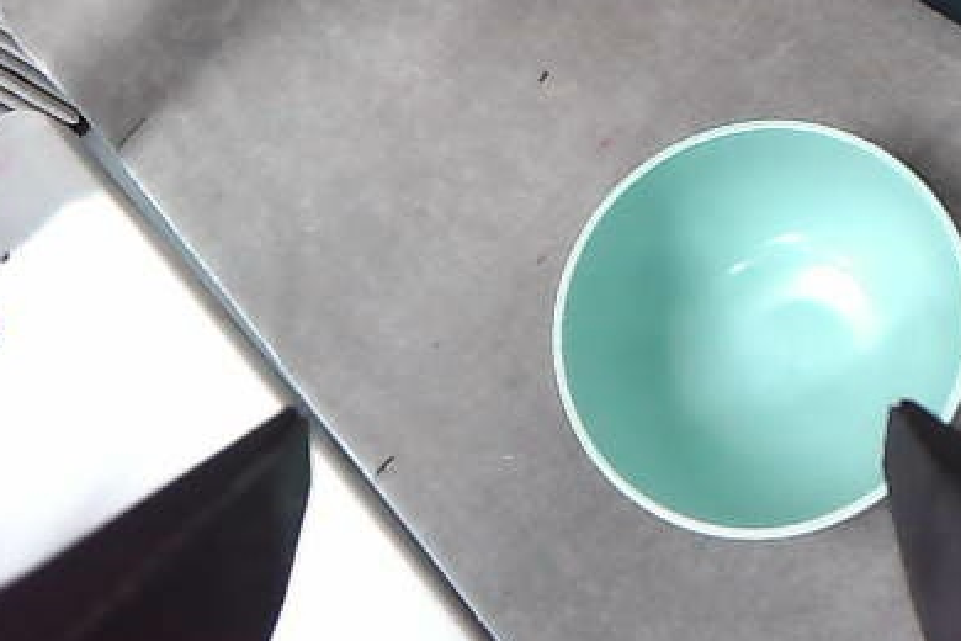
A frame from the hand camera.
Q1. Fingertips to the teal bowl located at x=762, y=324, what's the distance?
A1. 244 millimeters

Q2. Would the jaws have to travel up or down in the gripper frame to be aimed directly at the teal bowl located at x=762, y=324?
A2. down

